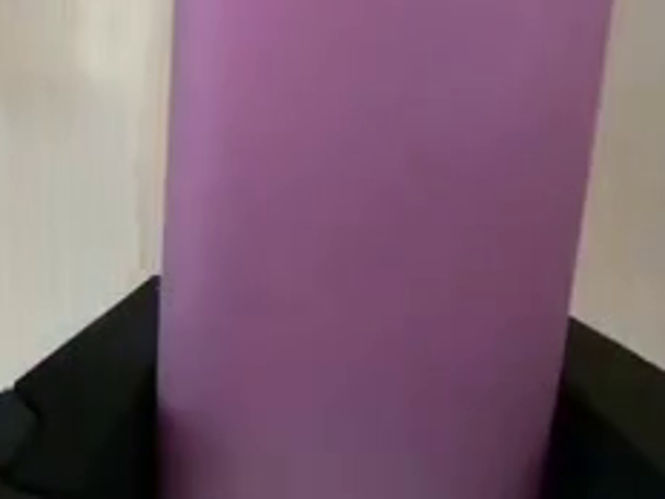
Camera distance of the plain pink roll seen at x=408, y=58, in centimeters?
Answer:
6.3 cm
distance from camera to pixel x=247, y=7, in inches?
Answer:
2.4 in
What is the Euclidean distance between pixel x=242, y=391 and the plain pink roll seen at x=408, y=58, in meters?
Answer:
0.028 m
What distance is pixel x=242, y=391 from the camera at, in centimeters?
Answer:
7.1 cm
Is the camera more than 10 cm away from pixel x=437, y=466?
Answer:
no
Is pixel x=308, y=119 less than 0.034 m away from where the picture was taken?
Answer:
no
